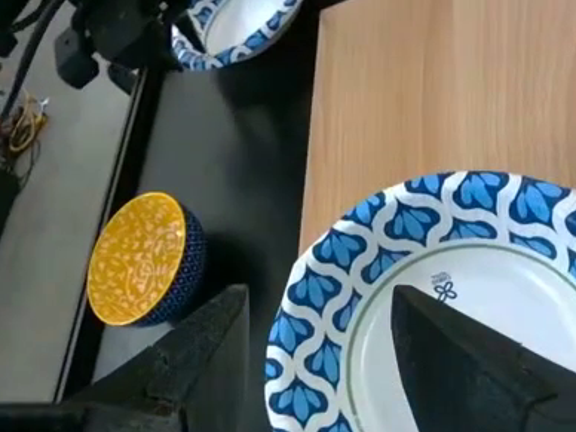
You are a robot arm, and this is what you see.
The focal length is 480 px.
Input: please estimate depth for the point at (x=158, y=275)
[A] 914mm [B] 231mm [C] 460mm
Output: C
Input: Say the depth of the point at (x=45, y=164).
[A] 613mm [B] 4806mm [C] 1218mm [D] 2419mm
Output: D
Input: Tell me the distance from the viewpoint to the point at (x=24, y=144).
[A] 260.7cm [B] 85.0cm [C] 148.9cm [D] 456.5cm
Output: A
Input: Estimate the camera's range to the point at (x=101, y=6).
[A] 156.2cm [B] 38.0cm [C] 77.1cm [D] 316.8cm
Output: B
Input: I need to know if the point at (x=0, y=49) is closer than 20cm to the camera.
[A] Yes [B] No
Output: B
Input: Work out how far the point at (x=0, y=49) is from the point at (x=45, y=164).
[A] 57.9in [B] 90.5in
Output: B
